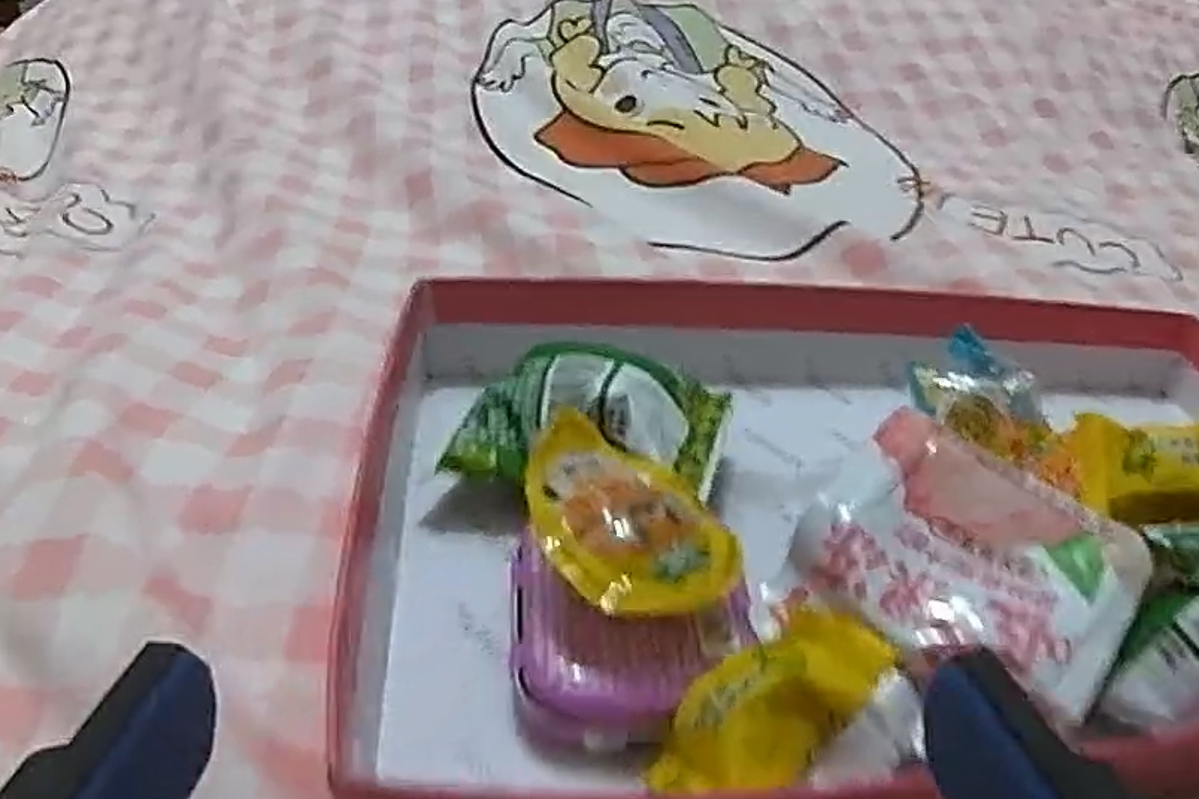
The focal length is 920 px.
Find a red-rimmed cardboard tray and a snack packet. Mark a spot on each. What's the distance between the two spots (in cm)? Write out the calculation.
Red-rimmed cardboard tray: at (423, 708), depth ≈ 17.4 cm
Snack packet: at (621, 526), depth ≈ 16.9 cm
Offset in the image plane ≈ 5.4 cm
Depth offset = 17.4 - 16.9 = 0.5 cm
Total distance = √(offset in the image plane² + depth offset²) = √(5.4² + 0.5²) = 5.4 cm
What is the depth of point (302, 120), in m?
0.505
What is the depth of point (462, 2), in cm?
61.6
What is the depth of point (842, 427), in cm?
27.0
